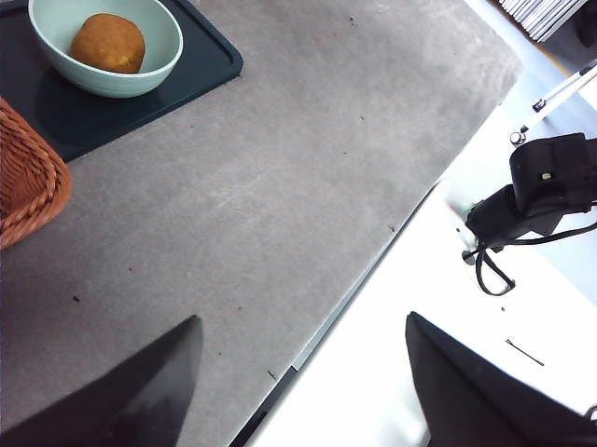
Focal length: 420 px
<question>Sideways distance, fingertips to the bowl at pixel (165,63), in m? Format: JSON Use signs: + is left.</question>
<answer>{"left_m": 0.131}</answer>
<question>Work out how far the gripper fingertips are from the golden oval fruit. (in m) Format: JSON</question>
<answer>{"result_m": 0.346}</answer>
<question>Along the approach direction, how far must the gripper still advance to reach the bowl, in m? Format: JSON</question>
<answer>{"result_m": 0.316}</answer>
